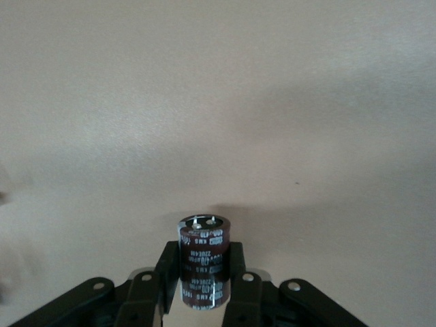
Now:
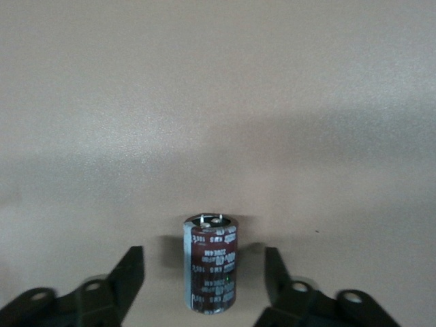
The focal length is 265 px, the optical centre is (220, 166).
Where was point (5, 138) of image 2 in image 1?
[15, 135]
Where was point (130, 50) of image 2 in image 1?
[122, 46]
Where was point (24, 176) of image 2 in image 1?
[35, 169]
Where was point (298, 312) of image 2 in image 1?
on the gripper
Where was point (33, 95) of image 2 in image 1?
[36, 93]
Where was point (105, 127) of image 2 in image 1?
[105, 121]
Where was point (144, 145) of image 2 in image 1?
[142, 137]
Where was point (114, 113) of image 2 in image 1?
[112, 107]
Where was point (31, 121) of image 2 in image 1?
[37, 118]
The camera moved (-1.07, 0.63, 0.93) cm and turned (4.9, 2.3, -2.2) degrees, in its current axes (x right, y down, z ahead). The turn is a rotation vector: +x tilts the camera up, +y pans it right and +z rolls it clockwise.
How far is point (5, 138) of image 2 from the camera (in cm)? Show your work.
Same point in image 1: (15, 135)
Lens distortion: small
Without the rotation = (15, 135) rotated by (-4.9, -2.3, 2.2) degrees = (0, 149)
Disparity in y = 149 − 138 = 11 px
Pixels from centre = 149 − 166 = -17 px
Depth = (focal length × move down − pixels from centre × move ahead) / disparity = (265 × 0.63 − (-17) × 0.93) / 11 = (166.95 − (-15.81)) / 11 = 182.76 / 11 = 16.6 cm
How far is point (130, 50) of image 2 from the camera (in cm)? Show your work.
Same point in image 1: (122, 46)
Lens distortion: small
Without the rotation = (122, 46) rotated by (-4.9, -2.3, 2.2) degrees = (118, 67)
Disparity in y = 67 − 50 = 17 px
Pixels from centre = 67 − 166 = -99 px
Depth = (focal length × move down − pixels from centre × move ahead) / disparity = (265 × 0.63 − (-99) × 0.93) / 17 = (166.95 − (-92.07)) / 17 = 259.02 / 17 = 15.2 cm
